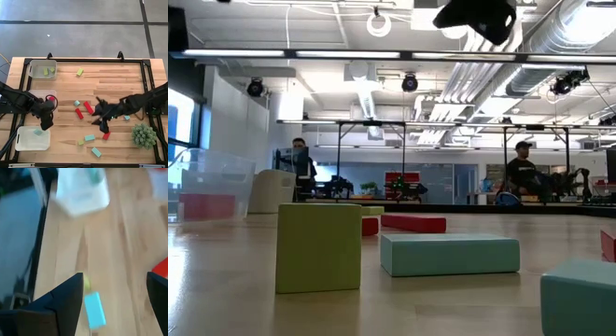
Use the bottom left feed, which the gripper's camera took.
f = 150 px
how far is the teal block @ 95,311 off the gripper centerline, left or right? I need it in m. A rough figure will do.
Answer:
Roughly 0.02 m to the left for the teal block @ 95,311.
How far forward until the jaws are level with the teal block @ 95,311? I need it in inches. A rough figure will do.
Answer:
Estimated 5 in.
